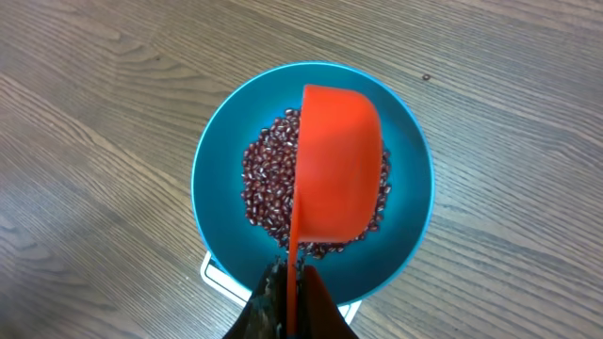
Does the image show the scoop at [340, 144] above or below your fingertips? Above.
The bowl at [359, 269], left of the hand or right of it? right
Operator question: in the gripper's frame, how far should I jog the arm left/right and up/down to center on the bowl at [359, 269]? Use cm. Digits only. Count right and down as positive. 4.4, 9.0
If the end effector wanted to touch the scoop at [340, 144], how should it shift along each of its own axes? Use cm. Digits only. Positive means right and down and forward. 1.3, -3.7, 2.0
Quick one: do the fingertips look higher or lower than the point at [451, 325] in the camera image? Higher.
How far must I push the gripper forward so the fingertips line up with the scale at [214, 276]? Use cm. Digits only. 16.0
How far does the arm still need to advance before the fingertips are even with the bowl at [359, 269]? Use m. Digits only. 0.102
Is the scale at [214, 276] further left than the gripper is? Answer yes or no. Yes.
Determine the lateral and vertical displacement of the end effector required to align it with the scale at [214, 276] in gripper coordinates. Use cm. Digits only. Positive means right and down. -8.6, 15.4
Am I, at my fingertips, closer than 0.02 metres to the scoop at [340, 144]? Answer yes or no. No.
